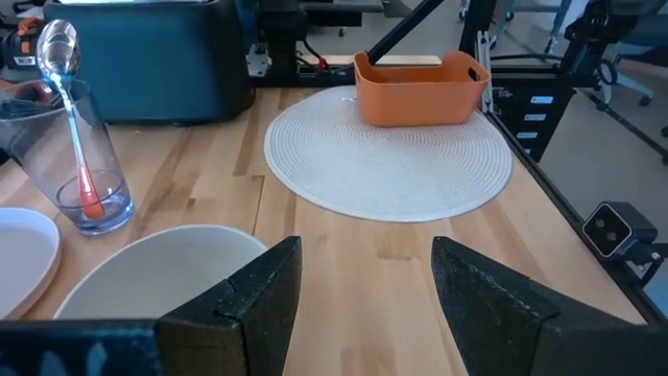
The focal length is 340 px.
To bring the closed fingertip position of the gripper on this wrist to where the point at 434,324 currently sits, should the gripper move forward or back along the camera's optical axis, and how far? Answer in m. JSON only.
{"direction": "forward", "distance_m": 0.184}

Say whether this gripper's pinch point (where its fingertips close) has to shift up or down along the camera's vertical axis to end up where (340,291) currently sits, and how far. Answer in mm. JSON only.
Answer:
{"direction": "down", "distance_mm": 75}

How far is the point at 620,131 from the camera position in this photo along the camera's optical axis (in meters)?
2.290

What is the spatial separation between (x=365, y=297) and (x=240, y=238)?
12.6 centimetres

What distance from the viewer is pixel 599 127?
2.311m

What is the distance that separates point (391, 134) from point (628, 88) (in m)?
3.380

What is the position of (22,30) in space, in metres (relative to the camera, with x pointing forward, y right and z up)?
(1.755, -1.646, 0.839)

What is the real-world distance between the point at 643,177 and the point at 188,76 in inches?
95.04

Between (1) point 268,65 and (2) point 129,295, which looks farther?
(1) point 268,65

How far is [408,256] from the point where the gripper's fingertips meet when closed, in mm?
253

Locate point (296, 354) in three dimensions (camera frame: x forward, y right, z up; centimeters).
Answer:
(27.2, -3.2, -13.2)

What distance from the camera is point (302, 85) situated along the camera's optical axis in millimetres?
659

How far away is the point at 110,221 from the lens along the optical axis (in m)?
0.366

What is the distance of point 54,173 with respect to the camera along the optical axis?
0.316m

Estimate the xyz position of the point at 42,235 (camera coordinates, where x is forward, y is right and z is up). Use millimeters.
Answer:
(358, -316, -47)

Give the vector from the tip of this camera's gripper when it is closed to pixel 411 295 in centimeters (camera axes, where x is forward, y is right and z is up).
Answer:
(20.6, 6.0, -7.8)

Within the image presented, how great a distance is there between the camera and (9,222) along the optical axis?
368mm

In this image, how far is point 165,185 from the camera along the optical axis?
42.8cm

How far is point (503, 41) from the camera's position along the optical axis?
3.255 meters

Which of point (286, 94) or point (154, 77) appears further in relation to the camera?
point (286, 94)

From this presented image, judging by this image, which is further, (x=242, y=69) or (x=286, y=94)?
(x=286, y=94)

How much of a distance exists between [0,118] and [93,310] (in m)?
0.203

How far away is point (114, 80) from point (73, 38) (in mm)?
159

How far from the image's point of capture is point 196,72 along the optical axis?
0.482 meters

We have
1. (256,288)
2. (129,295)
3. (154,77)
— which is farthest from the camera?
(154,77)

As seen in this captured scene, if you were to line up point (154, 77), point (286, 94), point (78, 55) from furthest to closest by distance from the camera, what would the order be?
point (286, 94) > point (154, 77) > point (78, 55)

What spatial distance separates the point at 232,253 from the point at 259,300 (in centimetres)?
23.5
